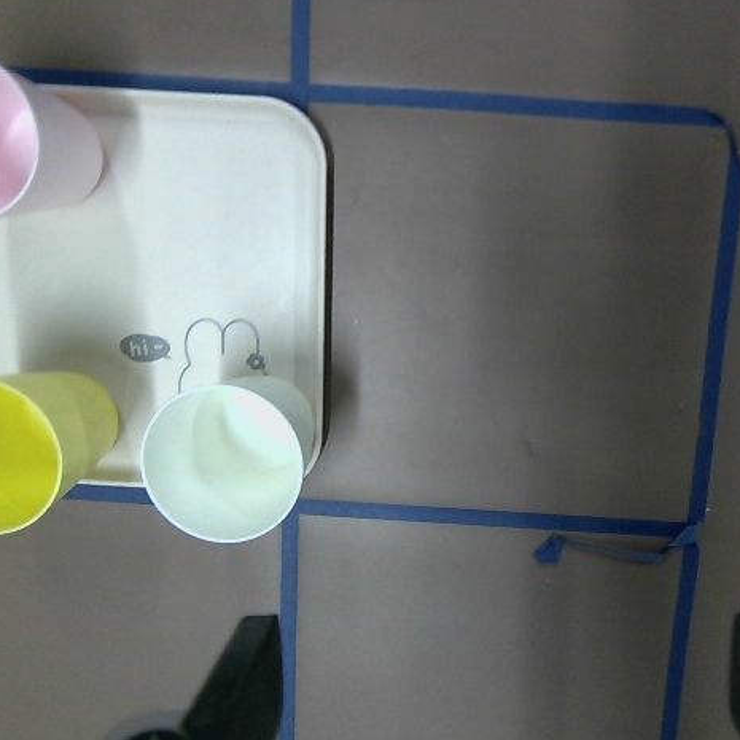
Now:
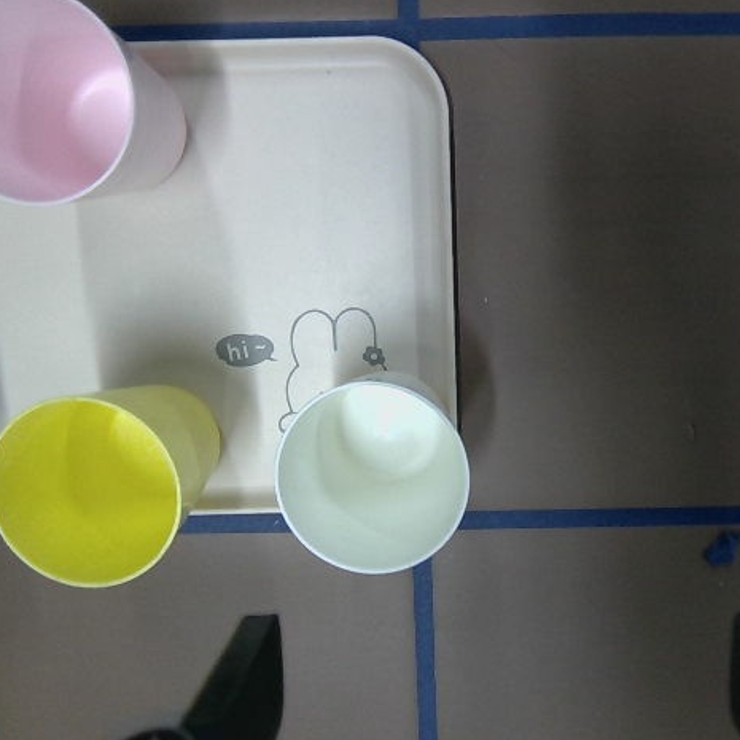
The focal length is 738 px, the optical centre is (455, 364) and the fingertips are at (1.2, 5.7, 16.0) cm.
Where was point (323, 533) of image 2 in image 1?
[185, 508]
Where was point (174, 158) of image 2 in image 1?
[92, 182]
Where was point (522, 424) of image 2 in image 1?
[382, 430]
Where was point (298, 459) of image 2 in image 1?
[167, 445]
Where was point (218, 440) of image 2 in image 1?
[116, 422]
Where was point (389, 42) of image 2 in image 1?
[278, 103]
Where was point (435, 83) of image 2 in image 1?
[316, 140]
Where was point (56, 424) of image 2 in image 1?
out of view
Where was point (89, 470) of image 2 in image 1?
out of view
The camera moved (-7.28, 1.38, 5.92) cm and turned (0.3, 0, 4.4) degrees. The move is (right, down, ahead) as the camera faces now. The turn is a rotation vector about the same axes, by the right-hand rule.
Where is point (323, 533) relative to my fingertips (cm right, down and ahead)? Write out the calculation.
Match in image 1: (185, 508)
Lens distortion: small
Without the rotation = (185, 508) rotated by (-0.3, 0, -4.4) degrees = (197, 532)
Parallax in x = 197 - 323 = -126 px
Pixels from centre = 197 - 455 = -258 px
Depth = (focal length × move right - pixels from centre × move ahead) / parallax = (738 × (-7.28) - (-258) × 5.92) / (-126) = (-5372.64 - (-1527.36)) / (-126) = -3845.28 / (-126) = 30.5 cm
Right of the camera = (x - centre x) × depth / focal length = (323 - 455) × 30.5 / 738 = -5.5 cm
Down from the camera = (y - centre y) × depth / focal length = (533 - 364) × 30.5 / 738 = 7.0 cm
Offset = (right, down, depth) - fingertips = (-5.5, 7.0, 30.5) - (1.2, 5.7, 16.0) = (-6.7, 1.3, 14.5) cm
Between the fingers? no
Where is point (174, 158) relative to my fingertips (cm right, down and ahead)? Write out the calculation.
Match in image 1: (92, 182)
Lens distortion: small
Without the rotation = (92, 182) rotated by (-0.3, 0, -4.4) degrees = (80, 214)
Parallax in x = 80 - 174 = -94 px
Pixels from centre = 80 - 455 = -375 px
Depth = (focal length × move right - pixels from centre × move ahead) / parallax = (738 × (-7.28) - (-375) × 5.92) / (-94) = (-5372.64 - (-2220)) / (-94) = -3152.64 / (-94) = 33.5 cm
Right of the camera = (x - centre x) × depth / focal length = (174 - 455) × 33.5 / 738 = -12.8 cm
Down from the camera = (y - centre y) × depth / focal length = (158 - 364) × 33.5 / 738 = -9.4 cm
Offset = (right, down, depth) - fingertips = (-12.8, -9.4, 33.5) - (1.2, 5.7, 16.0) = (-14.0, -15.1, 17.5) cm
Between the fingers? no
